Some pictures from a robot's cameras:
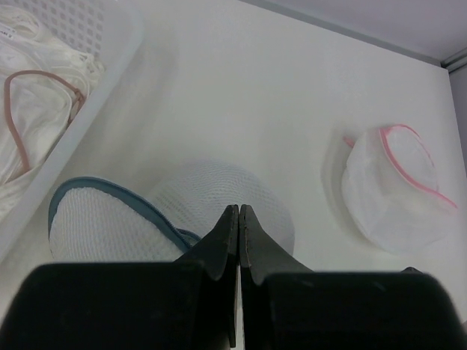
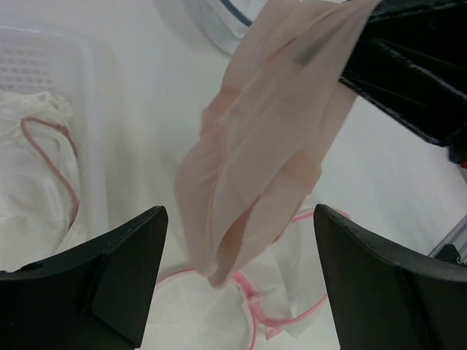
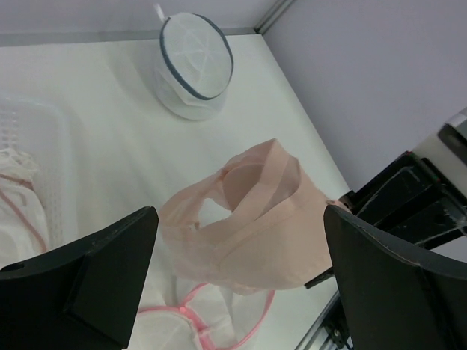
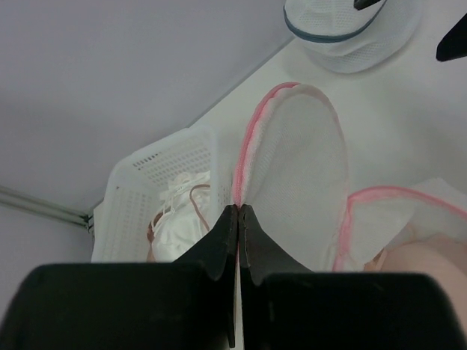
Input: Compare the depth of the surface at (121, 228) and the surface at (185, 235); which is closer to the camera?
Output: the surface at (185, 235)
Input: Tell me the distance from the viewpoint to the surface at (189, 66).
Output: 604 millimetres
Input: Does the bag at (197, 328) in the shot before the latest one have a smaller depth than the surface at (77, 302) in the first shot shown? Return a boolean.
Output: false
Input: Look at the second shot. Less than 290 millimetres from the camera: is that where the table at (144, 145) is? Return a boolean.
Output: false
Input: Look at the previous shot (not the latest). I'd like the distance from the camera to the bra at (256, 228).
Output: 213 millimetres
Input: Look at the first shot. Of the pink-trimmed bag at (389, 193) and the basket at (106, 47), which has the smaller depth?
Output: the basket
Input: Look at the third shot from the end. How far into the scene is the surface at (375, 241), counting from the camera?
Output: 93 millimetres
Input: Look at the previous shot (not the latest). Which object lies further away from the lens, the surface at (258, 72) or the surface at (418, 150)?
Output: the surface at (258, 72)
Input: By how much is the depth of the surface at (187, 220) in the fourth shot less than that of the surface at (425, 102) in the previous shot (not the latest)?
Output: 258 millimetres
